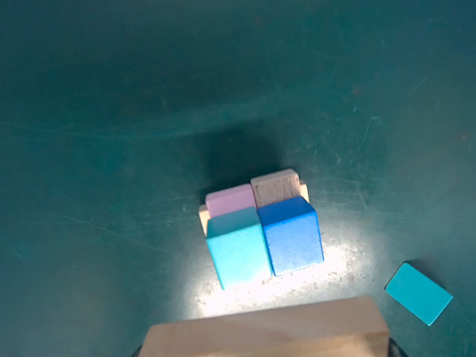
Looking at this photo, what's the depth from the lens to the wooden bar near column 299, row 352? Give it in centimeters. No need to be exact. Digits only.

8

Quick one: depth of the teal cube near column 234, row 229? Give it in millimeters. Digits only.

147

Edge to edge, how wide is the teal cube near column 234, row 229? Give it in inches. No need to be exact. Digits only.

1

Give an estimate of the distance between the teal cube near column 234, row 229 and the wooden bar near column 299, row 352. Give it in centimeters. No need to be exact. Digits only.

8

